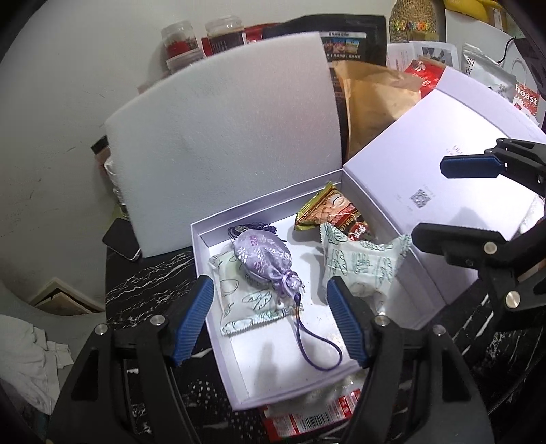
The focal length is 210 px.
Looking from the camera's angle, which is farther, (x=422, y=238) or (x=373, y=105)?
(x=373, y=105)

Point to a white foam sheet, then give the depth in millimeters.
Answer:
[225,136], 243 millimeters

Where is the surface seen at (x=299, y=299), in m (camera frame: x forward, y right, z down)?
(0.200, 0.030, 0.079)

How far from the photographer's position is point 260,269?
7.32 inches

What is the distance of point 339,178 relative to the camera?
0.936ft

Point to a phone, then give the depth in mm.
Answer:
(121, 239), 342 mm

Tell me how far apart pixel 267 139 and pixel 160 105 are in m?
0.155

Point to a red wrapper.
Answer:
(307, 413)

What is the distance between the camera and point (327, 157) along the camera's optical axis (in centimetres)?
27.0

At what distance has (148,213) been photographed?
284 millimetres

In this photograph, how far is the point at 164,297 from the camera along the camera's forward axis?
26.5 centimetres

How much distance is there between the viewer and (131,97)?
0.303 m

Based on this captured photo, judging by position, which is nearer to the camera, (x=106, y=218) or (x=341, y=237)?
(x=341, y=237)

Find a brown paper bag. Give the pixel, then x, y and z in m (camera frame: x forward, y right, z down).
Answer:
(375, 102), at (0.244, 0.154, -0.173)

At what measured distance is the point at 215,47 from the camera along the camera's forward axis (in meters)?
0.233

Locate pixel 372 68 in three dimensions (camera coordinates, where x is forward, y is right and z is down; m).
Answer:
(0.214, 0.145, -0.217)

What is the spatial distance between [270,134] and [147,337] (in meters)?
0.243

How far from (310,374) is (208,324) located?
0.398ft

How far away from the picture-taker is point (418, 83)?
208 mm

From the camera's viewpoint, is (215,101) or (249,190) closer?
(215,101)

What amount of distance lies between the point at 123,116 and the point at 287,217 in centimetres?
30.1

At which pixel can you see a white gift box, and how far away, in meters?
(235, 375), 0.172 meters

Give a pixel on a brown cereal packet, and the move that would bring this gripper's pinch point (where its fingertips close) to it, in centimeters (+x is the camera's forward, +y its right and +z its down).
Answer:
(337, 212), offset (11.2, 8.1, -4.5)
